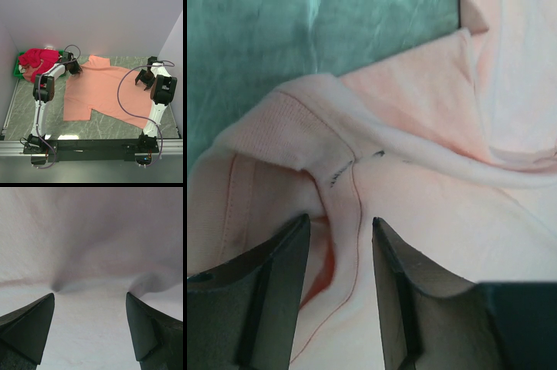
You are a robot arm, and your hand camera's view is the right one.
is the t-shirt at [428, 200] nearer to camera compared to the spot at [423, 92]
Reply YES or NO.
NO.
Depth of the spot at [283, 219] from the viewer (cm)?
13.9 centimetres.
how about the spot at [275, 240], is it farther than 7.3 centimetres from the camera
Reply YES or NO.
YES.
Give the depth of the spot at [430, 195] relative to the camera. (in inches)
8.1 inches.
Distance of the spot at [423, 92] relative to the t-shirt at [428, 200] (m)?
0.071 metres.
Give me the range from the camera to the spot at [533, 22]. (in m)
0.220 metres.
